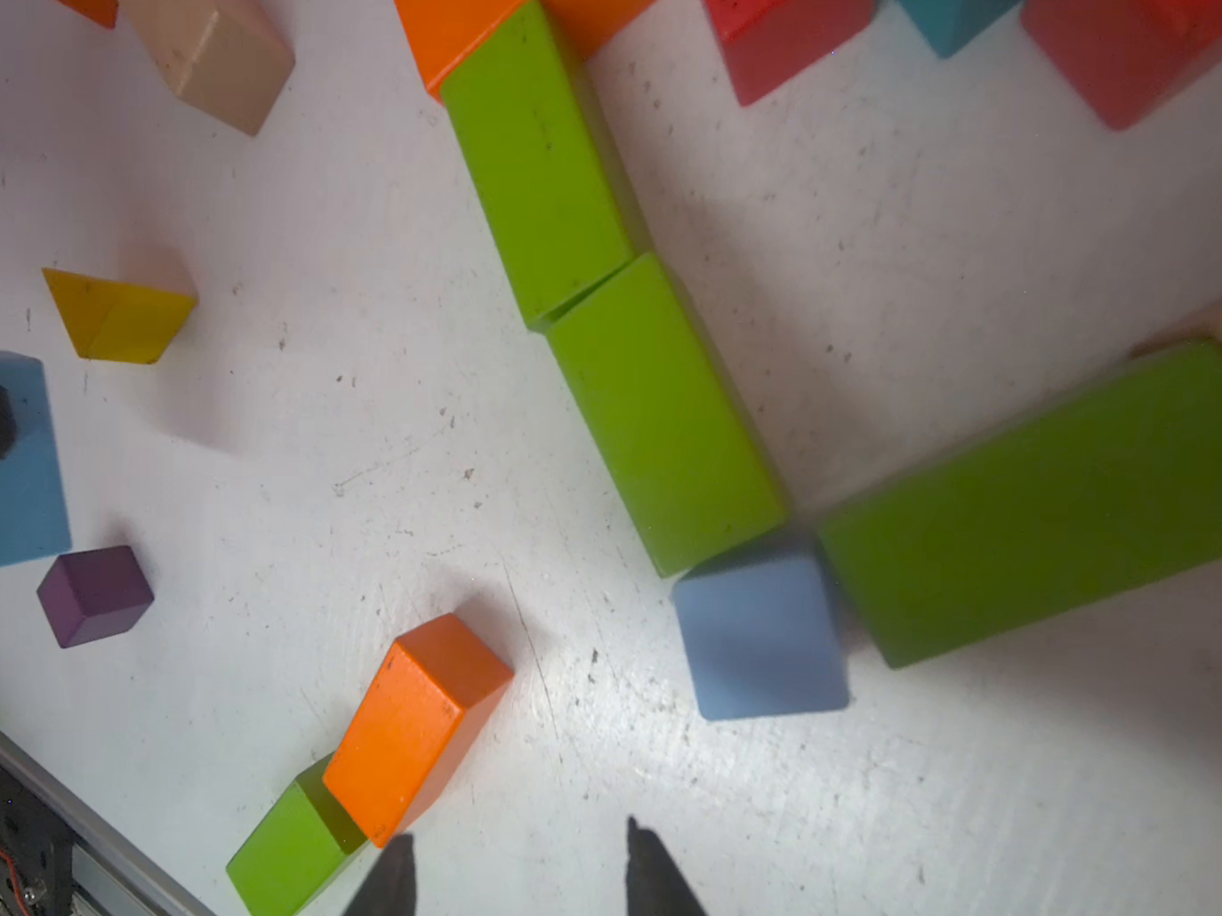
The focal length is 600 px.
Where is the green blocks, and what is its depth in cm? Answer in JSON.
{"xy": [663, 408], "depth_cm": 13.0}
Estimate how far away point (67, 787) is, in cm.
33.3
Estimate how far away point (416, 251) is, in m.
0.191
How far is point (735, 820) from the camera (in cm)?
16.3
